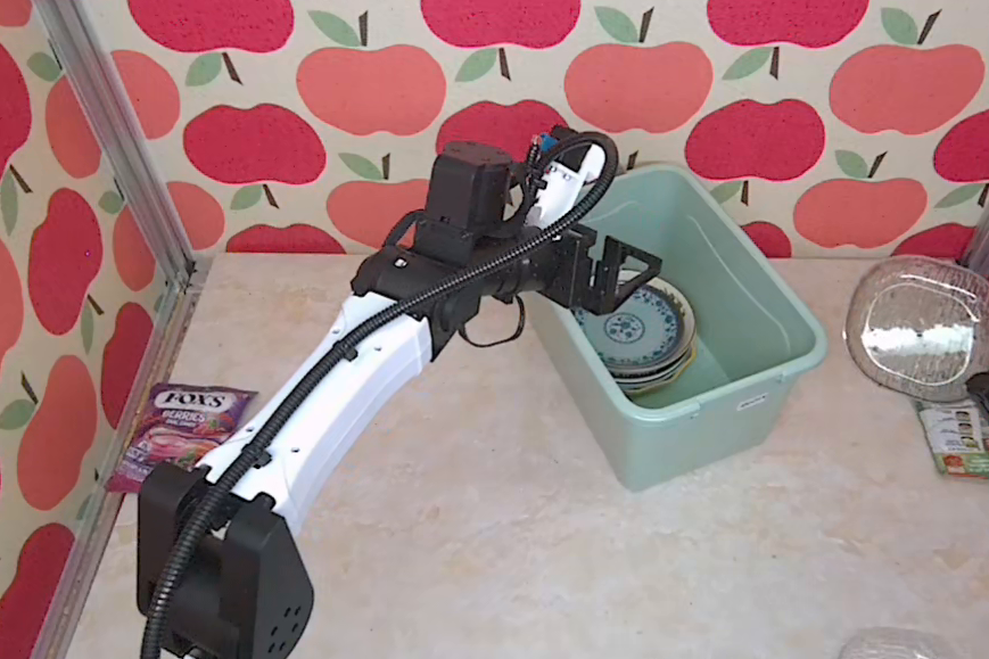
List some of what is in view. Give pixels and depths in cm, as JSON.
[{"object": "cream plate with bamboo", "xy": [676, 372], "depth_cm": 107.3}, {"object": "mint green plastic bin", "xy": [757, 331], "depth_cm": 98.7}]
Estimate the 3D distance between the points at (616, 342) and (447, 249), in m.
0.47
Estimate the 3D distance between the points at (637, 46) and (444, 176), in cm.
49.9
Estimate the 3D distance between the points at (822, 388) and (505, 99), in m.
0.56
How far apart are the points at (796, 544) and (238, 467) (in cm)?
68.0
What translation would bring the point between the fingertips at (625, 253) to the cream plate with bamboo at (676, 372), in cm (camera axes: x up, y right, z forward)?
-12.5, 9.6, 27.3
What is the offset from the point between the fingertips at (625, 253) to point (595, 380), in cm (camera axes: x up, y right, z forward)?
-12.5, -2.3, 6.8
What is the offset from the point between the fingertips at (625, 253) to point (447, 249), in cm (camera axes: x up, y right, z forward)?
-1.3, -15.5, -14.9
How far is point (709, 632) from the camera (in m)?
0.89
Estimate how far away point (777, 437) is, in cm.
103.9
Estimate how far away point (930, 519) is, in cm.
98.9
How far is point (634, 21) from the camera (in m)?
1.00
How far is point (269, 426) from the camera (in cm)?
52.0
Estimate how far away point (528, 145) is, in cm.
69.5
